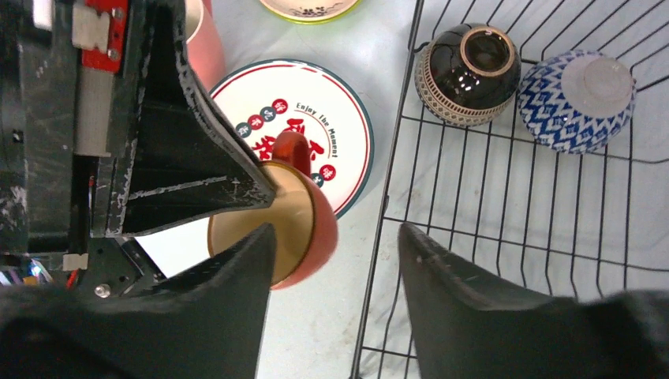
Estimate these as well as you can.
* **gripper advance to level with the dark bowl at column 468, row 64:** 21.9cm.
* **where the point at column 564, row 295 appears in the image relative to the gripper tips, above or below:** Below.
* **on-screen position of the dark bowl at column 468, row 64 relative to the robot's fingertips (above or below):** Above.
